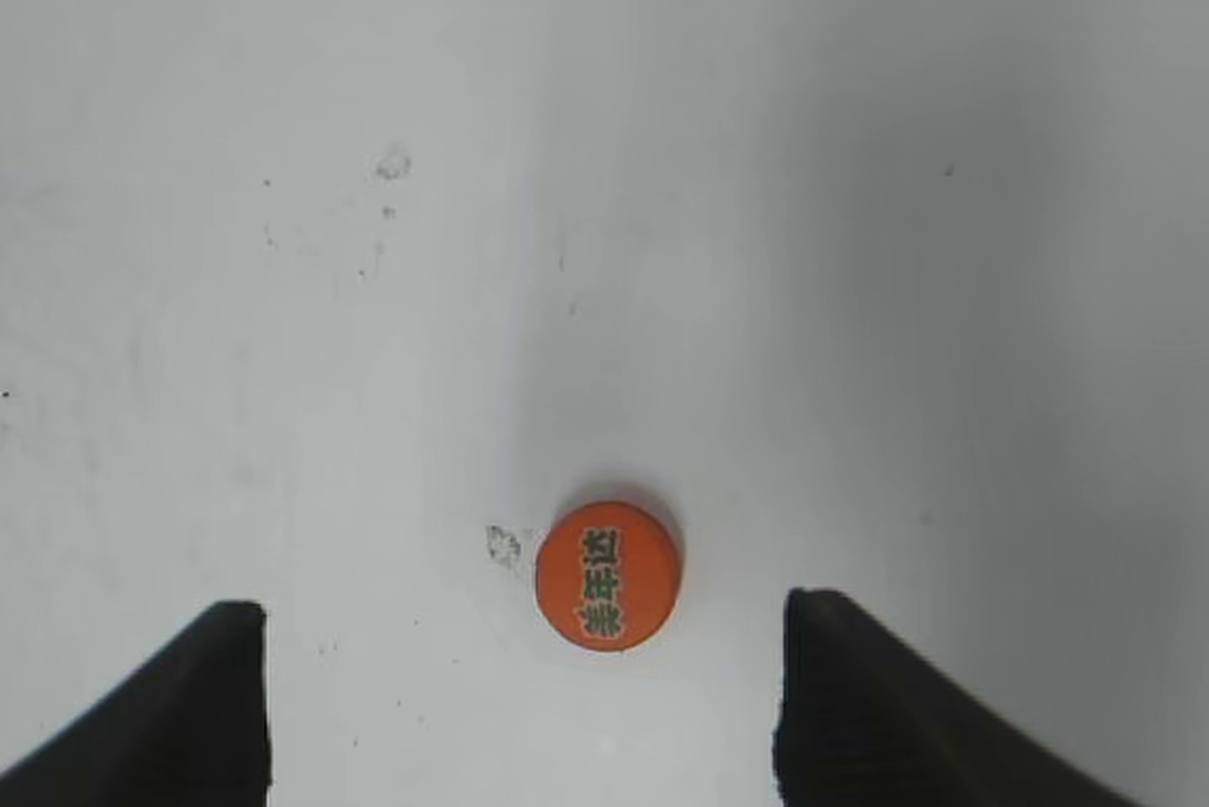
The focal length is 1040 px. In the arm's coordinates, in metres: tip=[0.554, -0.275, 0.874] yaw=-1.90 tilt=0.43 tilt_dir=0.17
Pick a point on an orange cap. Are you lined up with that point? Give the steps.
Orange cap: pixel (608, 566)
Where the gripper would land: (607, 566)
Error right in the picture ~ 0.000 m
Error up in the picture ~ 0.000 m
Picture right, in the arm's axes = (cos(yaw), sin(yaw)) = (cos(-1.90), sin(-1.90)) = (-0.323, -0.946)
Picture up, in the arm's axes = (-sin(yaw), cos(yaw)) = (0.946, -0.323)
Move = error right * picture right + error up * picture up = 0.000 * (-0.323, -0.946) + 0.000 * (0.946, -0.323) = (0.000, 0.000) m
Goal = tip + move = (0.554, -0.275) + (0.000, 0.000) = (0.554, -0.275) m
Length of the move = sqrt(0.000**2 + 0.000**2) = 0.000 m
Lined up (within 0.02 m)? 0.000 < 0.02, so yes
